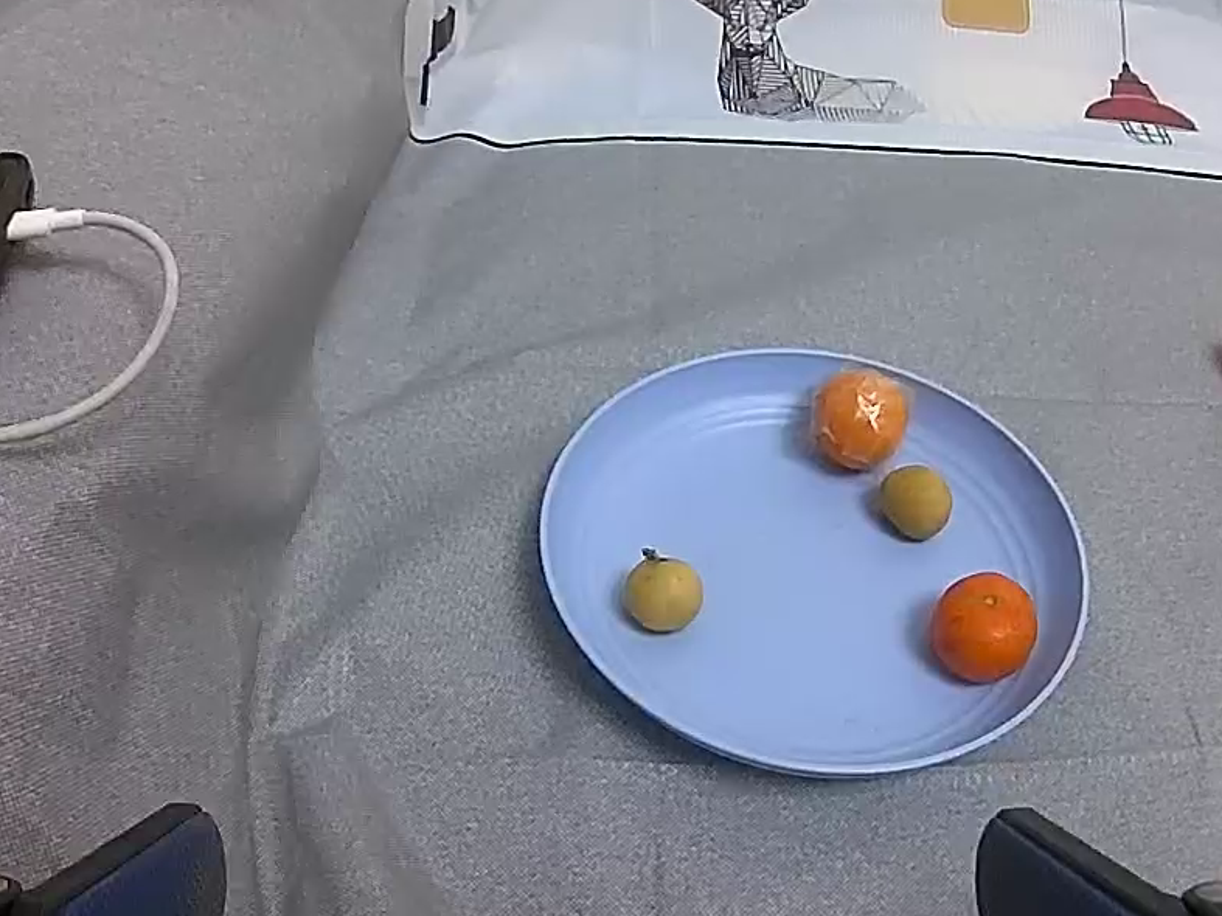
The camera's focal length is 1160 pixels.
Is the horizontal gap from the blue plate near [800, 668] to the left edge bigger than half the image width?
Yes.
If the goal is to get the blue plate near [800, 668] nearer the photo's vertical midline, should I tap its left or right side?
Right.
